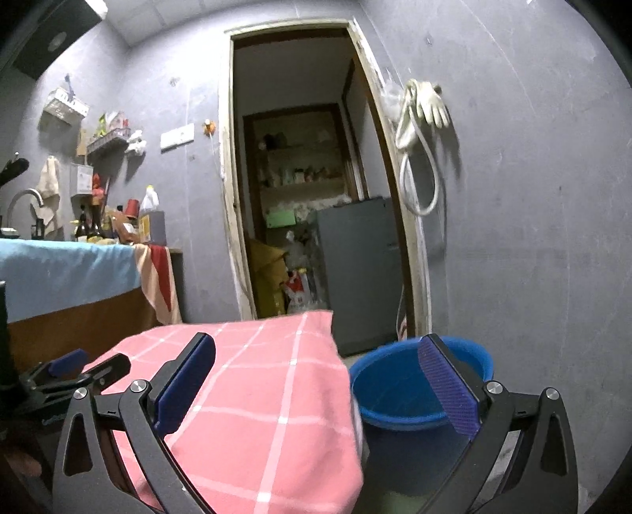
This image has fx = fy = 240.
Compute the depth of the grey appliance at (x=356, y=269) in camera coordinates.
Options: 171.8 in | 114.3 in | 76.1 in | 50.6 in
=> 50.6 in
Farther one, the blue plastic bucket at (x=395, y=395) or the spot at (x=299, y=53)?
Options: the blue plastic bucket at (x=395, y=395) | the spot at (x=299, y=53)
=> the spot at (x=299, y=53)
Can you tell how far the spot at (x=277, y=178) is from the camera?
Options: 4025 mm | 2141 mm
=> 2141 mm
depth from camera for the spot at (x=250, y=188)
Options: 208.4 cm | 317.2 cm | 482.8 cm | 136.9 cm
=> 208.4 cm
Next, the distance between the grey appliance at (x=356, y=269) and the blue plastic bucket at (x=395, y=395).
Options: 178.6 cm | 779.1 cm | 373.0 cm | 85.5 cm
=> 85.5 cm
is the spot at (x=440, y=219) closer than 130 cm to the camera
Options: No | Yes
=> Yes
